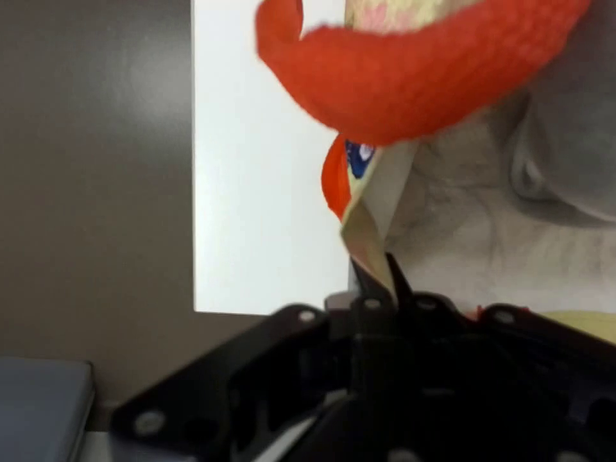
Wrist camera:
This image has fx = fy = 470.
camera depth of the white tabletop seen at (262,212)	504 mm
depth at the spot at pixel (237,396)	95 mm
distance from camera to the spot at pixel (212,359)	103 mm
